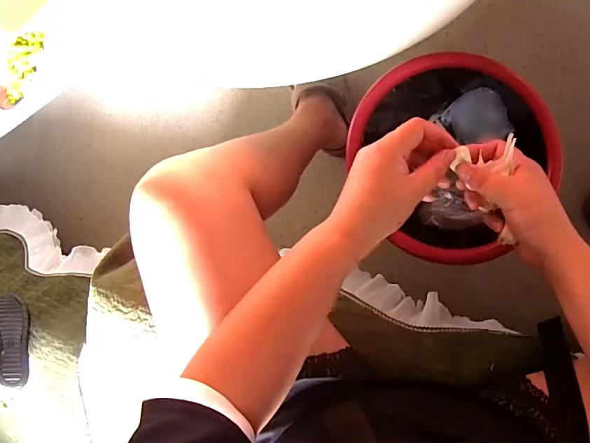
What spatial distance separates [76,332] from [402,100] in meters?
0.622

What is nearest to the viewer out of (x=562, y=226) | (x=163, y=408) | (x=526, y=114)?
(x=163, y=408)

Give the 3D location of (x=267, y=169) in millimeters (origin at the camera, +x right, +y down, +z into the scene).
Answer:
(-32, -60, 493)

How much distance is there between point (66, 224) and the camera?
3.903 ft

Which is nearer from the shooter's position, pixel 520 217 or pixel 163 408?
pixel 163 408

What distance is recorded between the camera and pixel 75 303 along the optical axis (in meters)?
0.733

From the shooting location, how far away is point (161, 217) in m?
0.384

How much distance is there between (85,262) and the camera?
84.0cm

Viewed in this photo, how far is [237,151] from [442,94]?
243 mm

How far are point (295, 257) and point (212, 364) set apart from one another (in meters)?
0.107

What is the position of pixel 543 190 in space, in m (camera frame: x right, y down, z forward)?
(0.202, -0.033, 0.315)

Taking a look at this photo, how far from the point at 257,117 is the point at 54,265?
526mm

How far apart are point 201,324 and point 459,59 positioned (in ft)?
1.182

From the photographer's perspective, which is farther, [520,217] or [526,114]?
[526,114]

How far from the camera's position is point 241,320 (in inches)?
12.89

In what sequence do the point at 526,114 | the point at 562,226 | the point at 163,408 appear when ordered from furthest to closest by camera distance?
the point at 526,114
the point at 562,226
the point at 163,408

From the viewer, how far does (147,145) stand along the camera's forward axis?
0.991 meters

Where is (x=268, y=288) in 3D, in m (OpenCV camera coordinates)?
(-0.021, 0.052, 0.337)

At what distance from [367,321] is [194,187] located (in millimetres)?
269

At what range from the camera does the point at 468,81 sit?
439 millimetres

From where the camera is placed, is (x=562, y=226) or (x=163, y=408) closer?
(x=163, y=408)

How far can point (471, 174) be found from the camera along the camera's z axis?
344mm

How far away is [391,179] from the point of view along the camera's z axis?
33.9 centimetres
